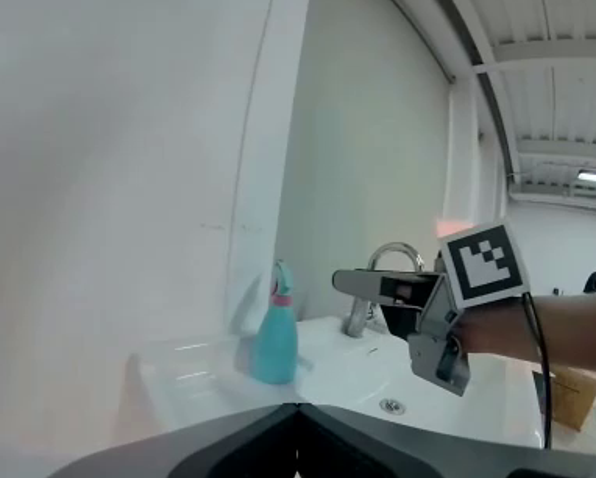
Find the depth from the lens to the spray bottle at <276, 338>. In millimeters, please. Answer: About 360 mm.
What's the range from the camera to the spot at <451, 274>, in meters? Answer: About 0.172 m.
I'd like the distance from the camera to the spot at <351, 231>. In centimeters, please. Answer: About 88.5 cm.
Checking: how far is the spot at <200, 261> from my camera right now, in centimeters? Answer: About 37.9 cm.
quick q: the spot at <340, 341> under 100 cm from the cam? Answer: Yes.
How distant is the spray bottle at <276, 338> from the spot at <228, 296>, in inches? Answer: About 4.8 in.
